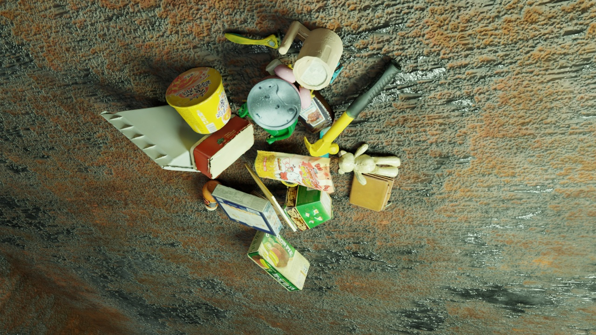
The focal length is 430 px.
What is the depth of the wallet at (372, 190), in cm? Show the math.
Opposite edges: (351, 186), (390, 195)
Real size ≈ 11.0 cm
Size in pixels = sqrt((390 - 351)^2 + (195 - 186)^2) = 40 px
Depth = focal length * real size / size in pixels = 430 * 11.0 / 40 = 118.2 cm
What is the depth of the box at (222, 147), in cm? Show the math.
Opposite edges: (196, 169), (250, 122)
Real size ≈ 17.9 cm
Size in pixels = sqrt((250 - 196)^2 + (169 - 122)^2) = 72 px
Depth = focal length * real size / size in pixels = 430 * 17.9 / 72 = 106.9 cm
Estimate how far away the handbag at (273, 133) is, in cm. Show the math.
Opposite edges: (238, 110), (294, 130)
Real size ≈ 14.5 cm
Size in pixels = sqrt((294 - 238)^2 + (130 - 110)^2) = 59 px
Depth = focal length * real size / size in pixels = 430 * 14.5 / 59 = 105.7 cm
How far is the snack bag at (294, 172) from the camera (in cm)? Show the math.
Opposite edges: (255, 160), (332, 178)
Real size ≈ 20.9 cm
Size in pixels = sqrt((332 - 255)^2 + (178 - 160)^2) = 79 px
Depth = focal length * real size / size in pixels = 430 * 20.9 / 79 = 113.8 cm
